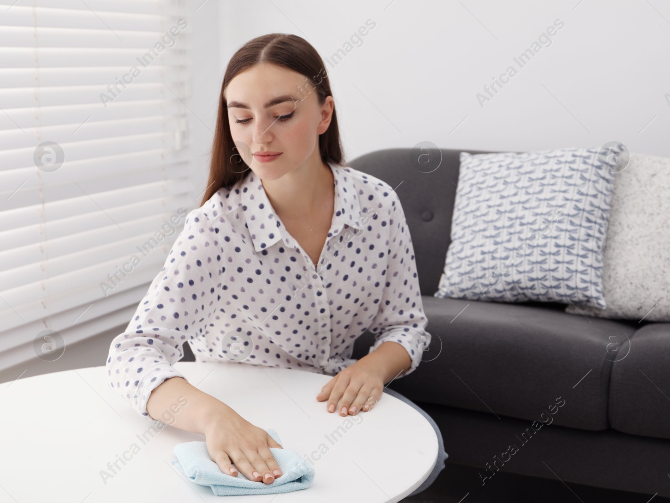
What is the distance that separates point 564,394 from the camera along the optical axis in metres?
1.63

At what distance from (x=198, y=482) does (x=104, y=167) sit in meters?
1.64

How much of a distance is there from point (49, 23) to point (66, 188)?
498mm

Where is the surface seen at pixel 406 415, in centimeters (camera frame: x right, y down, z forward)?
(11, 26, 104)

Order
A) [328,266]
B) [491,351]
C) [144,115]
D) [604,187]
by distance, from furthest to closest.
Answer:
1. [144,115]
2. [604,187]
3. [491,351]
4. [328,266]

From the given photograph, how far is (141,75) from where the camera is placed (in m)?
2.39

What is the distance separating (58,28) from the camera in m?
2.04

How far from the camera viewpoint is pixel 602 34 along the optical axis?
2.24m

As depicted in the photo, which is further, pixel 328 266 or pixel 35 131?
pixel 35 131

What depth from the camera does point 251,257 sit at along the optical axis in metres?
1.20

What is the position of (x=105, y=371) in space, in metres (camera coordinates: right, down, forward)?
(-0.41, 0.22, 1.18)

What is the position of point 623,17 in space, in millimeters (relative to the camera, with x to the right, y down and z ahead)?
(965, -782, 2212)

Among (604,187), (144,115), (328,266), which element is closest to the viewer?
(328,266)

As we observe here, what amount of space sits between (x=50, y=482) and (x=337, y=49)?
2.20 metres

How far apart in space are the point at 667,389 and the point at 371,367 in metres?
0.81

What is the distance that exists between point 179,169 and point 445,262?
1.13 m

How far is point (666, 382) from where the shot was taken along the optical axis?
154cm

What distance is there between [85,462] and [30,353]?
125 centimetres

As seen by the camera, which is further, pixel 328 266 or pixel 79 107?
pixel 79 107

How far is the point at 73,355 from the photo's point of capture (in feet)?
7.22

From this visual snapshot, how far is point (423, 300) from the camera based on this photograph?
2072mm

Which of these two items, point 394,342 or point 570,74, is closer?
point 394,342

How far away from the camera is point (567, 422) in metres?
1.65
